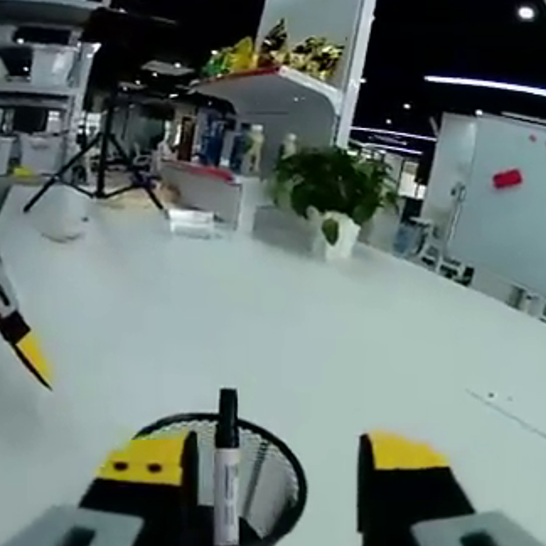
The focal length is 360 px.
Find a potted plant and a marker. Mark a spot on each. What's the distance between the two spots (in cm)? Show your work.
Potted plant: at (334, 187), depth ~ 86.9 cm
Marker: at (224, 462), depth ~ 16.1 cm
Difference across the image ~ 33.6 cm
Depth difference = 86.9 - 16.1 = 70.8 cm
Total distance = sqrt(difference across the image**2 + depth difference**2) = sqrt(33.6**2 + 70.8**2) = 78.4 cm
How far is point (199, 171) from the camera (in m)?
1.23
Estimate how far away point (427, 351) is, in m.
0.52
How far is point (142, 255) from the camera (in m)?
0.69
